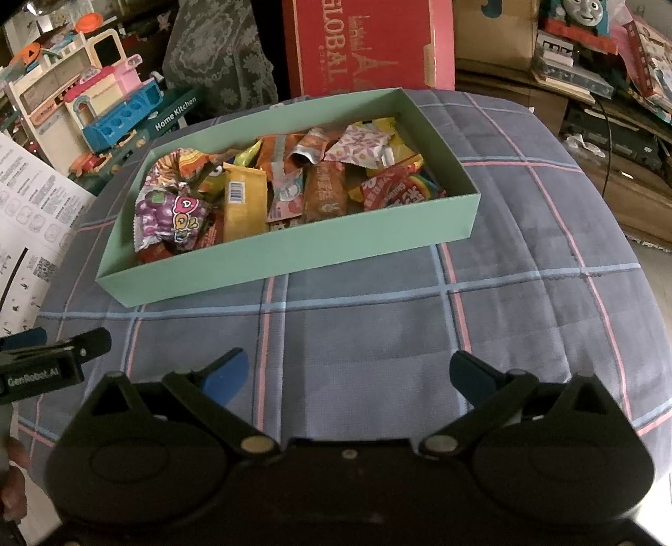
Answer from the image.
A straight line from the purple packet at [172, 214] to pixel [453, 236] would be 0.288 metres long.
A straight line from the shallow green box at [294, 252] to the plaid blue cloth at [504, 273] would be 0.189 metres long.
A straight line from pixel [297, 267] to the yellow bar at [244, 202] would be 0.092 metres long.
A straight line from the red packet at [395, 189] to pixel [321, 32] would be 0.463 metres long.
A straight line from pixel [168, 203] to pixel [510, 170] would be 0.400 metres long.
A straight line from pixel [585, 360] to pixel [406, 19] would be 0.611 metres long.
